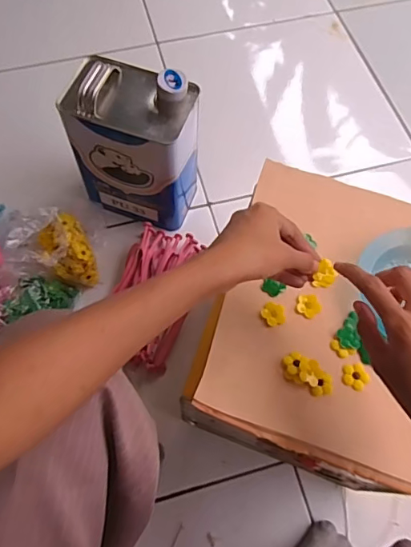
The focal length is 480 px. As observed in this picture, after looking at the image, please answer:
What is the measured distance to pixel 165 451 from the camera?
655mm

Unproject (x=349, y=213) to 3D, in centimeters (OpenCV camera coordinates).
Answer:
(16.2, -6.9, 54.0)

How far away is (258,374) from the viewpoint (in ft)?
1.50

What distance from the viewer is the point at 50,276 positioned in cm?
68.0

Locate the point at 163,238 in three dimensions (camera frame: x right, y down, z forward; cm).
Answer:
(-6.7, -5.7, 74.8)

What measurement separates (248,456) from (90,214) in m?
0.41

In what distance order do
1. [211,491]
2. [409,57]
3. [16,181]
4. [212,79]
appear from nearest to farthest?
[211,491] → [16,181] → [212,79] → [409,57]

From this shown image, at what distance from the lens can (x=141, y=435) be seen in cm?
37.4

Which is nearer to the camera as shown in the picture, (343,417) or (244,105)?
(343,417)

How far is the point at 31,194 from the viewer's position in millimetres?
894

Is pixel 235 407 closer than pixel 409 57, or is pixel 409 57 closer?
pixel 235 407

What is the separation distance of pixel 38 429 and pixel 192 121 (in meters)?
0.45

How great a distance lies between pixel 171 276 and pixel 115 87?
0.39m

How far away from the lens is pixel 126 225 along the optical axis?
2.498 feet

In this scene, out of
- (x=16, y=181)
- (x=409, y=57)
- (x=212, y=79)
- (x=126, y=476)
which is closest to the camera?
(x=126, y=476)

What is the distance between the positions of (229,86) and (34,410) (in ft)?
2.88

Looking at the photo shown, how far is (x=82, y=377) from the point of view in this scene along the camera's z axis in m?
0.29

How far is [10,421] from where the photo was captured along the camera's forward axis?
26.2 centimetres

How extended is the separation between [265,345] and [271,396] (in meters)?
0.04

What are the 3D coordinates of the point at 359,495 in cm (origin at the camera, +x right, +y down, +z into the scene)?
(19.1, 27.3, 64.6)

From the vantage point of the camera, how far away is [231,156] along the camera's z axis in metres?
1.05

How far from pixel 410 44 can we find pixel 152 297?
1049 millimetres
